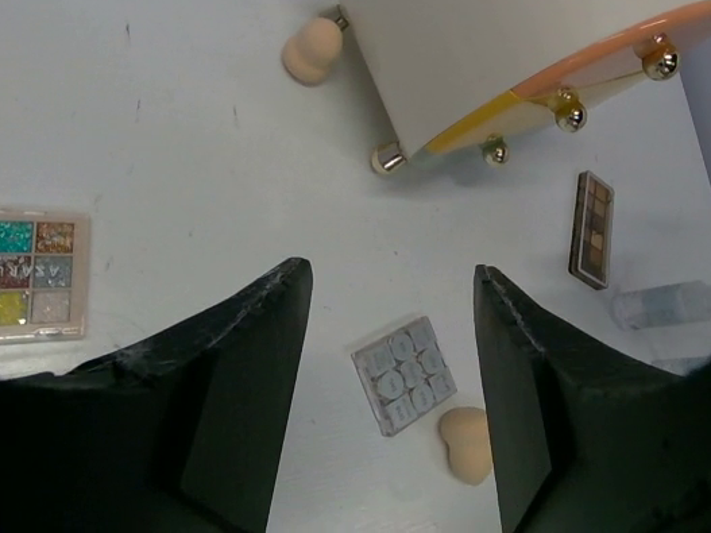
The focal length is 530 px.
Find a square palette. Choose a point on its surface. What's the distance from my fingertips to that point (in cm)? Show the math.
Where the fingertips would meet: pixel (388, 273), depth ≈ 14.9 cm
Square palette: pixel (34, 253), depth ≈ 28.7 cm
Ahead = object depth - fingertip depth = 28.7 - 14.9 = 13.8 cm
Right of the fingertips ≈ -20.0 cm
Down from the fingertips ≈ 0.5 cm
Straight-line distance = √(ahead² + right² + down²) = √(13.8² + (-20.0)² + 0.5²) = 24.3 cm
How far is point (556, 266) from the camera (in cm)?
54.3
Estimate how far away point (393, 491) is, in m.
0.374
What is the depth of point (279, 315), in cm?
12.0
